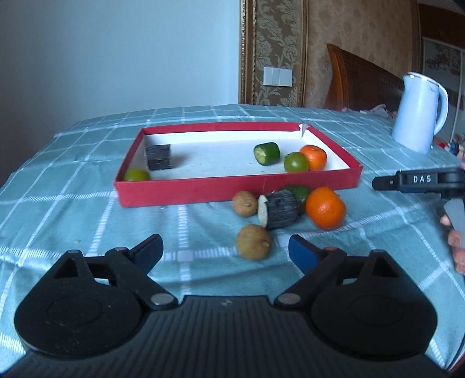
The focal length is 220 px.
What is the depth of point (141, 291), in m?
0.063
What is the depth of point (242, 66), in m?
0.822
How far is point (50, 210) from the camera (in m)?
0.209
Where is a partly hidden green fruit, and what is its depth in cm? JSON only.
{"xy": [299, 191], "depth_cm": 21.7}
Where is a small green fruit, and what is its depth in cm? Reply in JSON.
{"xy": [136, 175], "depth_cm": 22.3}
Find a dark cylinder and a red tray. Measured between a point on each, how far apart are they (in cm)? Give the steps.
Dark cylinder: pixel (158, 156), depth ≈ 27.6 cm
Red tray: pixel (213, 189), depth ≈ 22.7 cm
Offset in the image plane ≈ 8.7 cm
Depth offset = 27.6 − 22.7 = 4.9 cm
Straight-line distance = √(offset in the image plane² + depth offset²) = √(8.7² + 4.9²) = 10.0 cm
